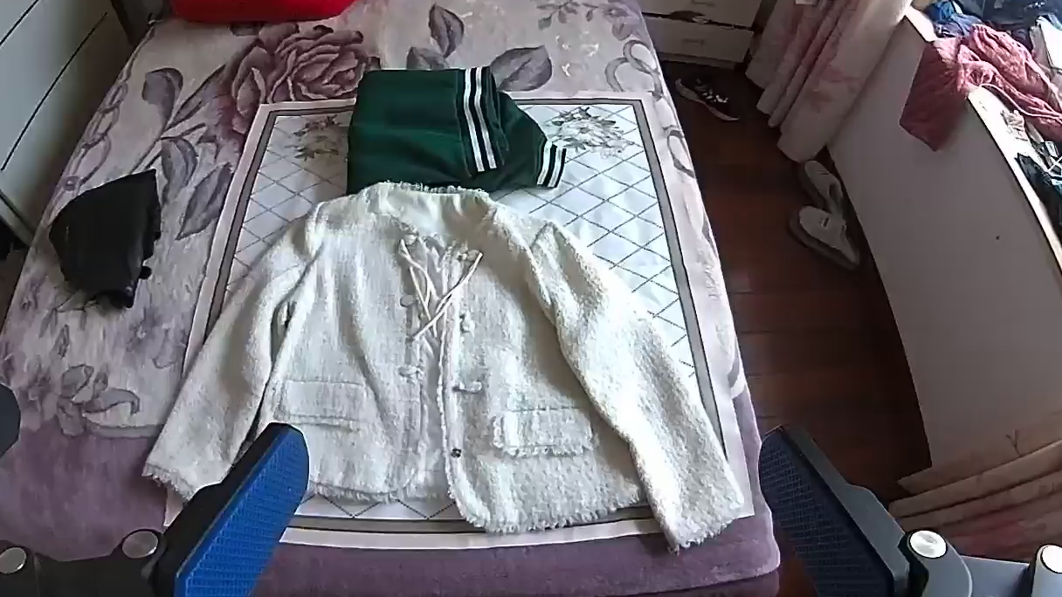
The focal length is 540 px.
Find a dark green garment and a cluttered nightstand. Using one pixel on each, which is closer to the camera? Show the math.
Dark green garment: at (424, 127), depth: about 93.8 cm
Cluttered nightstand: at (700, 1), depth: about 168.1 cm
Depths: 93.8 < 168.1
Closer to the camera: dark green garment
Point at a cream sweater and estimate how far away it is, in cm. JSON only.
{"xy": [438, 340], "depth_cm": 79.8}
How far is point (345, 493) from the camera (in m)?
0.67
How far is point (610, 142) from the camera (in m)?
1.06
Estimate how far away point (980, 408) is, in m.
0.96
